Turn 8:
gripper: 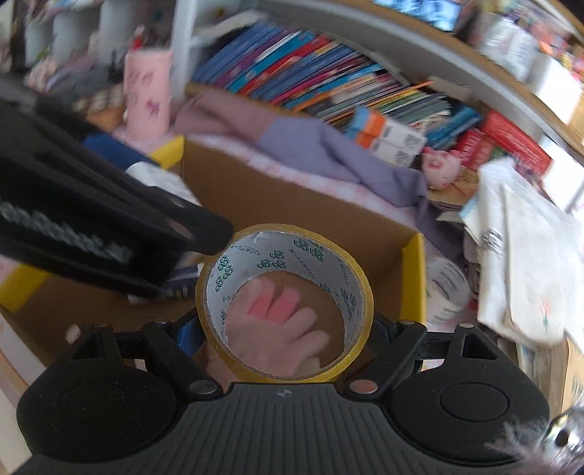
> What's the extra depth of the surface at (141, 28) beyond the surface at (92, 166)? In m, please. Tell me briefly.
Approximately 0.390 m.
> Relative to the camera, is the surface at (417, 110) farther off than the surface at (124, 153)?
Yes.
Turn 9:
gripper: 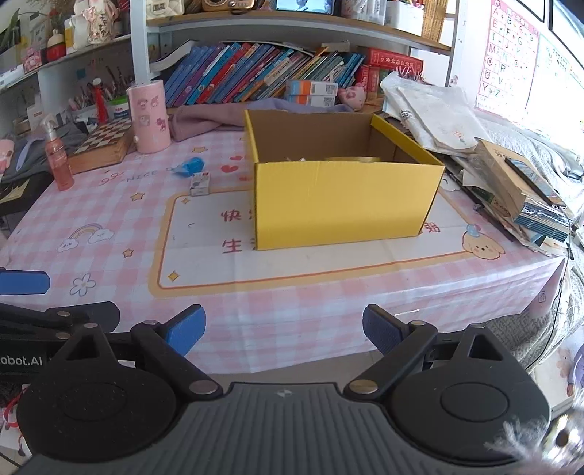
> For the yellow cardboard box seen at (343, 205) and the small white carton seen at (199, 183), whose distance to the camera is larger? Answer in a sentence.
That would be the small white carton.
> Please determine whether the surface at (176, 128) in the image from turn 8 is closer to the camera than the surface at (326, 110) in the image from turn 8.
Yes.
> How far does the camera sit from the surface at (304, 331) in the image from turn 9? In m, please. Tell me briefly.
Approximately 0.320 m.
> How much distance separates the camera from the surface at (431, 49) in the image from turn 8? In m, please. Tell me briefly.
Roughly 0.399 m from the viewpoint.
